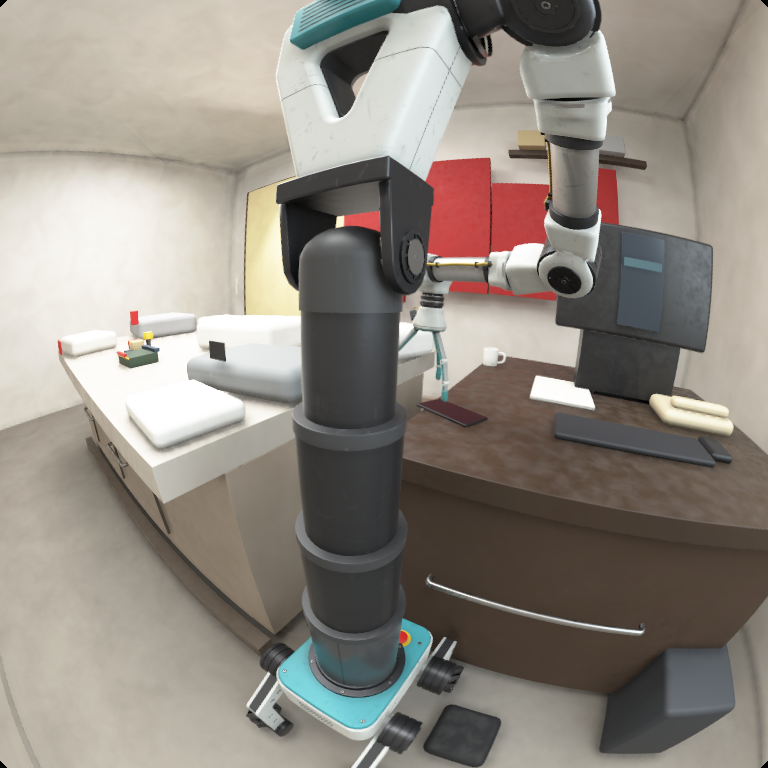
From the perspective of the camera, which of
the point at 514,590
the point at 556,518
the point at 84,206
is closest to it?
the point at 556,518

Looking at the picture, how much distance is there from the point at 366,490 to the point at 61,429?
351.1 centimetres

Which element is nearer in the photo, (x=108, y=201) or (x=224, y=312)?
(x=108, y=201)

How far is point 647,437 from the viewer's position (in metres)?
0.626

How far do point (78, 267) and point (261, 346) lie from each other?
11.377 feet

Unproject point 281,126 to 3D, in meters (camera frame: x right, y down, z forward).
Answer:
(-1.120, -2.813, 2.637)

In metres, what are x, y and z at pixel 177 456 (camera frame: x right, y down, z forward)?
(-0.371, 0.130, 0.491)

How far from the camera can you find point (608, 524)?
1.401 ft

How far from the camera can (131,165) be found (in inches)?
96.37

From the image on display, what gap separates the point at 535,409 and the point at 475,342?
2021 millimetres

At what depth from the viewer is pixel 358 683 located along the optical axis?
0.408 m

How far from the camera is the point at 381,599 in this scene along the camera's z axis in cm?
35.6

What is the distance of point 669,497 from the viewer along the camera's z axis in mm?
414

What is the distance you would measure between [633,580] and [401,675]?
1.653 feet

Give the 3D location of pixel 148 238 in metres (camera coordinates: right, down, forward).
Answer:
(-2.937, -1.815, 3.012)

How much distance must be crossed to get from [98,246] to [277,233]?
88.84 inches

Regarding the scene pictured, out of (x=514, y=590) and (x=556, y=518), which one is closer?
(x=556, y=518)

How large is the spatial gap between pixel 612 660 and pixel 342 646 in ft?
2.456

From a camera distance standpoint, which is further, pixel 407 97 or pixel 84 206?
pixel 84 206

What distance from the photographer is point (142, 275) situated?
121.34 inches

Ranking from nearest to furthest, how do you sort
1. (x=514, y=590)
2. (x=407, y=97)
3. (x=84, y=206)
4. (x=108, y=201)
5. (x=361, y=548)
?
(x=407, y=97) < (x=361, y=548) < (x=514, y=590) < (x=84, y=206) < (x=108, y=201)

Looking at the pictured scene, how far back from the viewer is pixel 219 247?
399.2cm

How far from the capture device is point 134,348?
1338 millimetres
